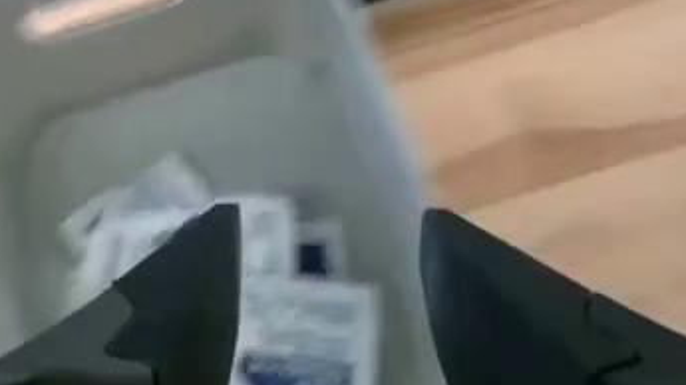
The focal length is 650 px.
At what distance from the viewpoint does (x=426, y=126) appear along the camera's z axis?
9.95 inches

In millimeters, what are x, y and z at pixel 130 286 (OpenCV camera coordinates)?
(-25, 11, 74)

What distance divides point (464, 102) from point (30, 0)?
161mm

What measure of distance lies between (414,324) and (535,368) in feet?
0.518

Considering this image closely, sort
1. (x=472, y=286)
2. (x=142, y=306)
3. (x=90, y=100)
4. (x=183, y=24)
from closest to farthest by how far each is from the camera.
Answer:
(x=142, y=306), (x=472, y=286), (x=183, y=24), (x=90, y=100)

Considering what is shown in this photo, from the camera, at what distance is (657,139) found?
0.249 m

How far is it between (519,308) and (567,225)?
0.174m

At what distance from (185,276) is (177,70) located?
0.193 m

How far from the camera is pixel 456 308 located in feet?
0.308

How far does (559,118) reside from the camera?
0.829 feet

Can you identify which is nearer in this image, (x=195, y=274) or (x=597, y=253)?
(x=195, y=274)

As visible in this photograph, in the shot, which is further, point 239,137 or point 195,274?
point 239,137

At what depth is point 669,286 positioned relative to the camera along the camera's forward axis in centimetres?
23.4

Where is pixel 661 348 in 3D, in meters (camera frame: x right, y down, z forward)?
(0.031, 0.015, 0.067)

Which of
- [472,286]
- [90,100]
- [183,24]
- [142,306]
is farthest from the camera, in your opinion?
[90,100]

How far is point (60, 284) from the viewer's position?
233mm

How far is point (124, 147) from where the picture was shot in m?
0.249

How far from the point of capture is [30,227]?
0.784 ft

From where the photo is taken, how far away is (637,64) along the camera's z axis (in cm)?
25.8

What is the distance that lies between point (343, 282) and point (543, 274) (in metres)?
0.147

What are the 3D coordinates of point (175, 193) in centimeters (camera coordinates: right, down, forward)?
(-6.4, 0.0, 24.1)

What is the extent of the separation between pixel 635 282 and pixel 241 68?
6.50 inches

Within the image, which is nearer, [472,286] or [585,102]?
[472,286]
